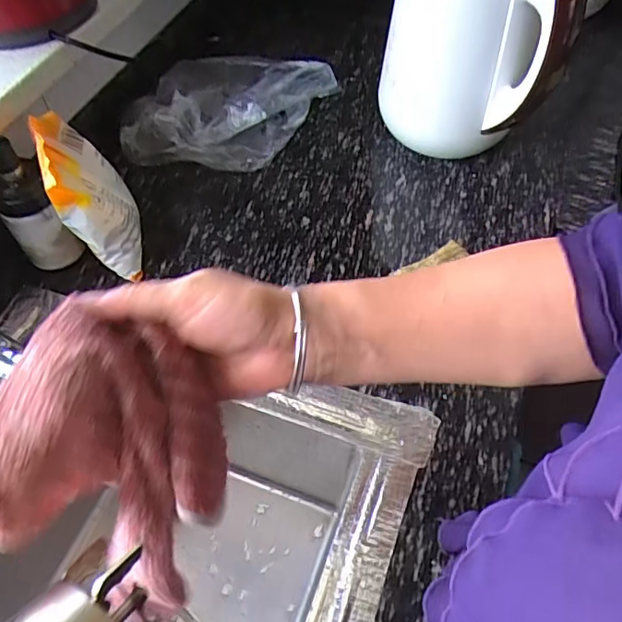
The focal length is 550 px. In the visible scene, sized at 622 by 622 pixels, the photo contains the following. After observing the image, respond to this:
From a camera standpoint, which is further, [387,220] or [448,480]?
[387,220]

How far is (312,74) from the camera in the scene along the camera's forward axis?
677 mm

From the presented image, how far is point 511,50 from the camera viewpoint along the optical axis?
574mm

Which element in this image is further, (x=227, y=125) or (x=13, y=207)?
(x=227, y=125)

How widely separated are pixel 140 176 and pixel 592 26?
71.1cm

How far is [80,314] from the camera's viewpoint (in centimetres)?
27.2

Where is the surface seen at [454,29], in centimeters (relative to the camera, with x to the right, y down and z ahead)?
(15.2, -29.9, 58.1)

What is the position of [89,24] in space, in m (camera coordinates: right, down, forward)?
(-0.270, -0.349, 0.666)

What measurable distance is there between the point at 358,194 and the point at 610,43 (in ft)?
1.616

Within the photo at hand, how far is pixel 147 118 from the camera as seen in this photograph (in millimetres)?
677

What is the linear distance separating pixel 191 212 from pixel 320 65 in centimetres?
24.0

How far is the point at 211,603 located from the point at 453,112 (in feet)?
2.199

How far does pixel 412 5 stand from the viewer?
0.563 meters

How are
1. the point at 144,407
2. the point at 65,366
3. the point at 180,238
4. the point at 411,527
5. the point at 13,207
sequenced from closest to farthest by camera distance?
the point at 65,366 < the point at 144,407 < the point at 411,527 < the point at 13,207 < the point at 180,238

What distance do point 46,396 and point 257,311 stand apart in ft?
0.352

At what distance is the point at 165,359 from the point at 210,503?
89 millimetres

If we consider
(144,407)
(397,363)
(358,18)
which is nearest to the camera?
(144,407)

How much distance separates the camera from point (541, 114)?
71.3 cm

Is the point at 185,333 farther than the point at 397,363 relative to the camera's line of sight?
No

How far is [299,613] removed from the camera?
0.595 metres

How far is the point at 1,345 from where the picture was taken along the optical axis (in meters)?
0.474

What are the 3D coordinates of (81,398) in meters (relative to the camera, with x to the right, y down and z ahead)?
(-0.106, 0.040, 0.252)

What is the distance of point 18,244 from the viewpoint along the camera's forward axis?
57.7 cm
